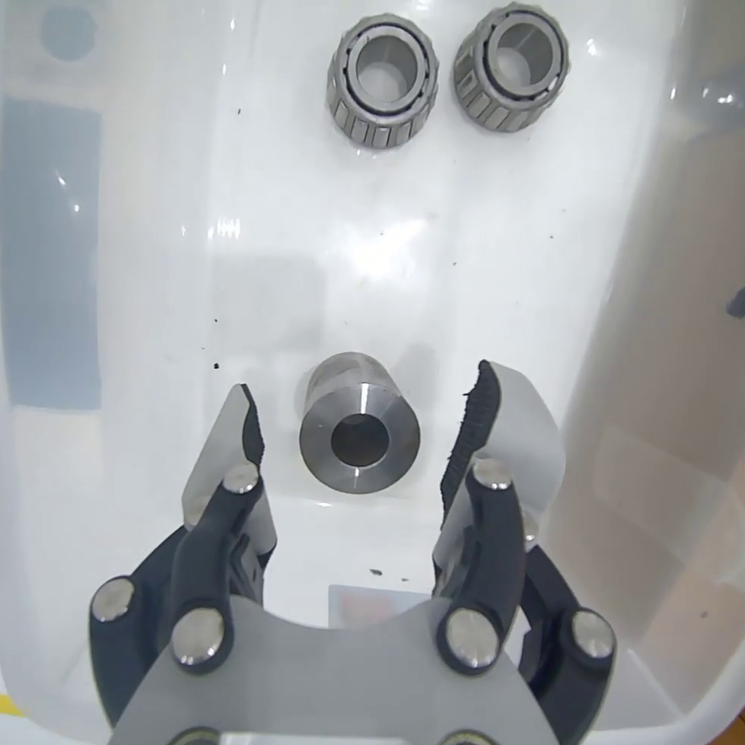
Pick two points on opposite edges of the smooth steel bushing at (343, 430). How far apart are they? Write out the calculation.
Real size ≈ 3.7 cm
Edges: (302, 458), (400, 394)
Size in the image = √((400 - 302)² + (458 - 394)²) = 117 px
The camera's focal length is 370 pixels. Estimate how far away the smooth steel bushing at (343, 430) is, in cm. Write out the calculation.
Distance = focal length × real size / size in the image = 370 × 3.7 / 117 = 11.7 cm
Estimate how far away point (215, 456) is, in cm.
9.6
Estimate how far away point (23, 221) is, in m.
0.14
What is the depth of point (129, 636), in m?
0.07
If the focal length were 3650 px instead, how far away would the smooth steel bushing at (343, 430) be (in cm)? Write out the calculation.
Distance = focal length × real size / size in the image = 3650 × 3.7 / 117 = 115.4 cm
